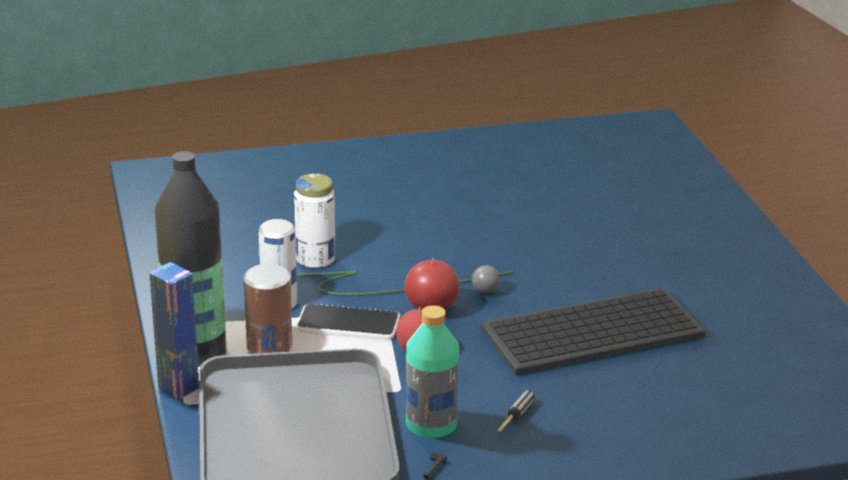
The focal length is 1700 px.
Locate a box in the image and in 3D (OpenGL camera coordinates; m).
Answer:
(174, 330), at (-0.334, -0.121, -2.284)

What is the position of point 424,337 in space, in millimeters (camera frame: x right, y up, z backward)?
(1, -127, -2215)

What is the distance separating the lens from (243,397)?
2341mm

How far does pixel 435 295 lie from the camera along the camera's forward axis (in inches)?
98.50

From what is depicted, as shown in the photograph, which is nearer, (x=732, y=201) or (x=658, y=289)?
(x=658, y=289)

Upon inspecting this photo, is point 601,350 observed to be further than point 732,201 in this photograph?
No

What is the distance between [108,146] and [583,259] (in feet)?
7.343

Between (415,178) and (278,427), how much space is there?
76.4 centimetres

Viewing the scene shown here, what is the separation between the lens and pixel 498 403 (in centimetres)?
234.1

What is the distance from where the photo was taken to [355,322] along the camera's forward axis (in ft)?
8.216

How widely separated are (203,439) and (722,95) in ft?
10.006

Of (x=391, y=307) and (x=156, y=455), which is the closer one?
(x=391, y=307)

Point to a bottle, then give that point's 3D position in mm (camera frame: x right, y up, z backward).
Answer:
(194,249), at (-312, -13, -2319)

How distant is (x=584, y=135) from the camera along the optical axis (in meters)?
3.088

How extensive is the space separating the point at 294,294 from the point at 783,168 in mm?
2333

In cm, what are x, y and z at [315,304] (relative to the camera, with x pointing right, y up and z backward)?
(-16.2, -9.6, -254.7)

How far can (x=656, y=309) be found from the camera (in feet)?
8.301

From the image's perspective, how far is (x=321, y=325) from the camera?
2496 millimetres

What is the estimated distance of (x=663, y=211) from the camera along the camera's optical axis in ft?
9.306
